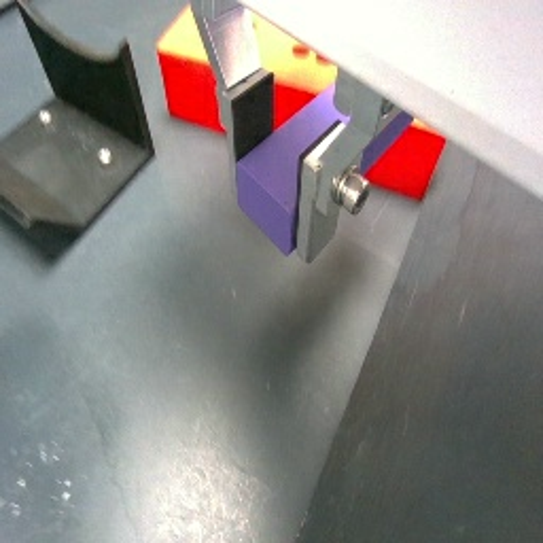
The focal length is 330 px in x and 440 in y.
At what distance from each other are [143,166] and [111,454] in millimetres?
171

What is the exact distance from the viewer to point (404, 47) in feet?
0.204

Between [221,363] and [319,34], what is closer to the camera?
[319,34]

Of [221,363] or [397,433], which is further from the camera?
[221,363]

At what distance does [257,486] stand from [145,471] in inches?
2.35

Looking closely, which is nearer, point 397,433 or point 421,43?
point 421,43

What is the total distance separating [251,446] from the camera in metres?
0.179

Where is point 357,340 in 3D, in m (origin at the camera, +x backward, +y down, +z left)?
(-0.208, 0.033, -0.058)

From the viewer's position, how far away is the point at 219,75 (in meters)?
0.125

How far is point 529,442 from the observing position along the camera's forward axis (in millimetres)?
112

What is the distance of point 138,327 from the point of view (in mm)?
211

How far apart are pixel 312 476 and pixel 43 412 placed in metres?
0.153

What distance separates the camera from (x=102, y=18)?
0.390m

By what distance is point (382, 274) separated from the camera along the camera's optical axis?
0.230 m

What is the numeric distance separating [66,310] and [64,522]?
0.097 m

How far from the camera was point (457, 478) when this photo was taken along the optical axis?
12.0 cm

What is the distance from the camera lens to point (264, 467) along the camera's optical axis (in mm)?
175

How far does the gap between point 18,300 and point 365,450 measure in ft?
0.748

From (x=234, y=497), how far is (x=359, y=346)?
0.098 meters

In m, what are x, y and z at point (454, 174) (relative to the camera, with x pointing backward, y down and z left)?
(-0.242, -0.053, -0.140)

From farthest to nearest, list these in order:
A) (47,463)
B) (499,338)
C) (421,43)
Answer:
(47,463) → (499,338) → (421,43)

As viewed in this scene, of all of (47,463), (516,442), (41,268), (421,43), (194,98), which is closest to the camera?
(421,43)

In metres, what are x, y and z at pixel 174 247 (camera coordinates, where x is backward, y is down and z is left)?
(-0.240, -0.013, 0.065)
